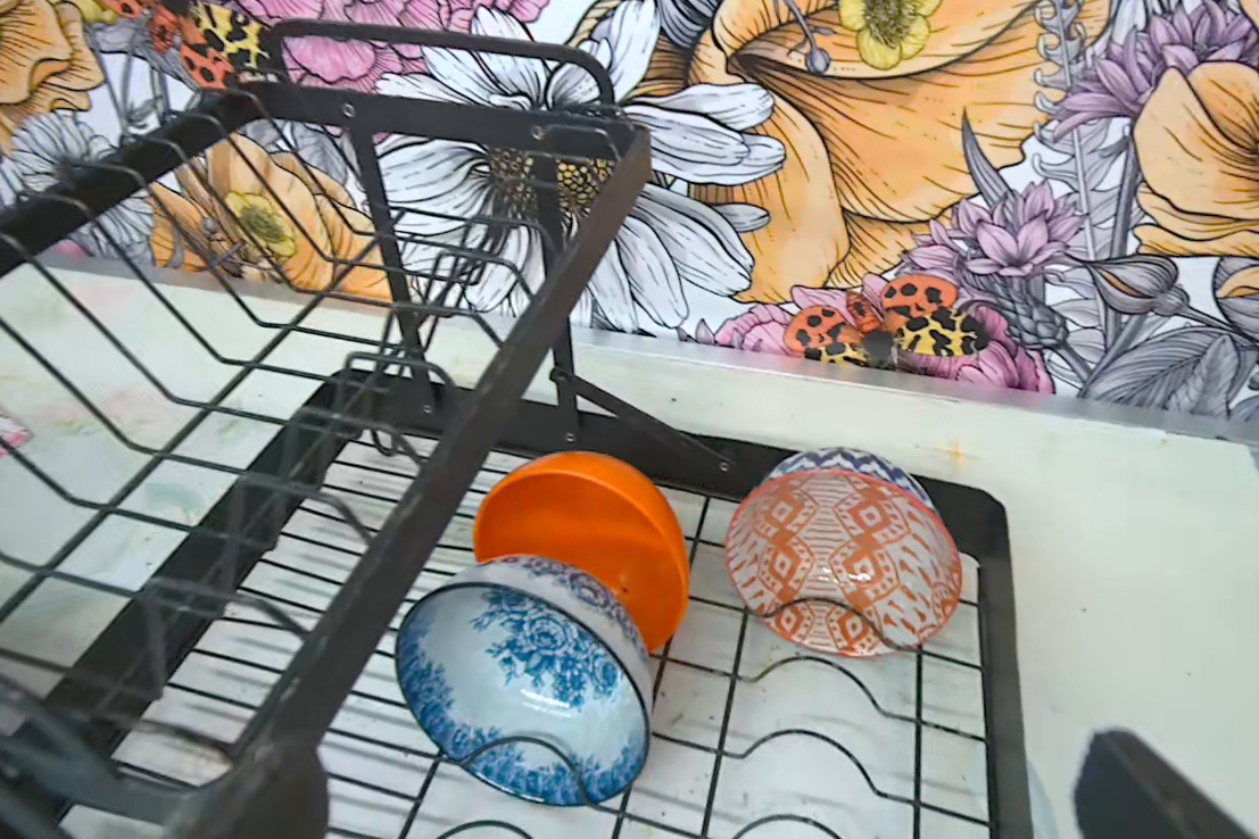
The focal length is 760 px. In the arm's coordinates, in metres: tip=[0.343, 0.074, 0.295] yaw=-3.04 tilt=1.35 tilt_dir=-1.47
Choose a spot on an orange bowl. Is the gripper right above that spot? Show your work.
Orange bowl: pixel (579, 509)
Spot straight below the gripper: below the picture
Gap right in the picture ≈ -0.057 m
Gap up in the picture ≈ 0.202 m
Picture right, in the arm's axes = (cos(yaw), sin(yaw)) = (cos(-3.04), sin(-3.04)) = (-0.995, -0.101)
Picture up, in the arm's axes = (-sin(yaw), cos(yaw)) = (0.101, -0.995)
Move = gap right × picture right + gap up × picture up = -0.057 × (-0.995, -0.101) + 0.202 × (0.101, -0.995) = (0.077, -0.195) m
New position = tip + move = (0.343, 0.074) + (0.077, -0.195) = (0.420, -0.121) m
Distance to move = √(0.077² + (-0.195)²) = 0.210 m
Lined up (within 0.02 m)? 0.210 ≥ 0.02, so no
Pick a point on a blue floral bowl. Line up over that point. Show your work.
Blue floral bowl: pixel (518, 656)
Spot straight below the gripper: below the picture
Gap right in the picture ≈ -0.086 m
Gap up in the picture ≈ 0.159 m
Picture right, in the arm's axes = (cos(yaw), sin(yaw)) = (cos(-3.04), sin(-3.04)) = (-0.995, -0.101)
Picture up, in the arm's axes = (-sin(yaw), cos(yaw)) = (0.101, -0.995)
Move = gap right × picture right + gap up × picture up = -0.086 × (-0.995, -0.101) + 0.159 × (0.101, -0.995) = (0.102, -0.150) m
New position = tip + move = (0.343, 0.074) + (0.102, -0.150) = (0.445, -0.076) m
Distance to move = √(0.102² + (-0.150)²) = 0.181 m
Lined up before moving (within 0.02 m)? 0.181 ≥ 0.02, so no
